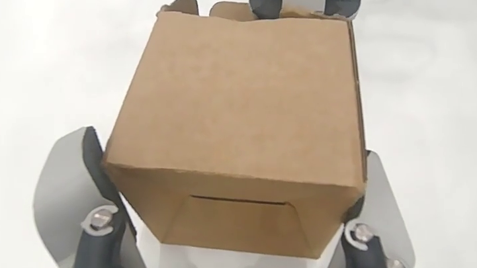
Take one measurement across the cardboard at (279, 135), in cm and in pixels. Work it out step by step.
Real size ≈ 8.1 cm
Opposite edges: (122, 106), (364, 152)
Size in the image = sqrt((364 - 122)^2 + (152 - 106)^2) = 246 px
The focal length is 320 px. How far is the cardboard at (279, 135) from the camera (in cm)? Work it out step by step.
Depth = focal length * real size / size in the image = 320 * 8.1 / 246 = 10.5 cm
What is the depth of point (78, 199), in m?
0.090
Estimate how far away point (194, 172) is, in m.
0.095
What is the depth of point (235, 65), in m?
0.120
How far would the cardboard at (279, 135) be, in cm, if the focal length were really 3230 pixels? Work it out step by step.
Depth = focal length * real size / size in the image = 3230 * 8.1 / 246 = 106.4 cm
